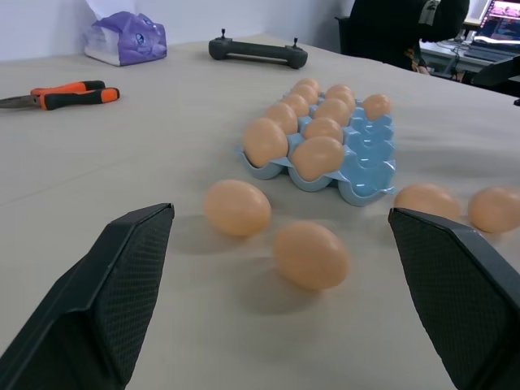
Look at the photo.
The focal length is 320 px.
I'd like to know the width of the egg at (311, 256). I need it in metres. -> 0.042 m.
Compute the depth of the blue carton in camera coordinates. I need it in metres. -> 0.277 m.
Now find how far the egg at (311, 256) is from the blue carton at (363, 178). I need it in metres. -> 0.129 m.
